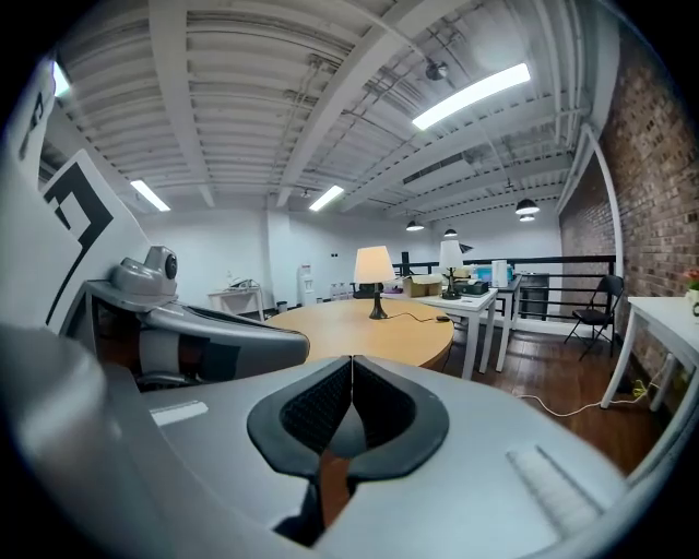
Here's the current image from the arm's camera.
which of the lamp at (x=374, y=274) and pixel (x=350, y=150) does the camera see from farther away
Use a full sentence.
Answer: Of the two, the lamp at (x=374, y=274) and pixel (x=350, y=150), the farther is pixel (x=350, y=150).
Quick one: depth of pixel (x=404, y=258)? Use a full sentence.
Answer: The distance between the camera and pixel (x=404, y=258) comes out to 4.82 m.
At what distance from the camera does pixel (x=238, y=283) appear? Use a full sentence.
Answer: Pixel (x=238, y=283) lies at roughly 2.72 m from the camera.
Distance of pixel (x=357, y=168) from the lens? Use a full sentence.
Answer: The camera sees pixel (x=357, y=168) at a depth of 3.05 m.
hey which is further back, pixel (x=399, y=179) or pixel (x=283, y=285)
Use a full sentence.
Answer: Of pixel (x=399, y=179) and pixel (x=283, y=285), the one farther from the camera is pixel (x=283, y=285).
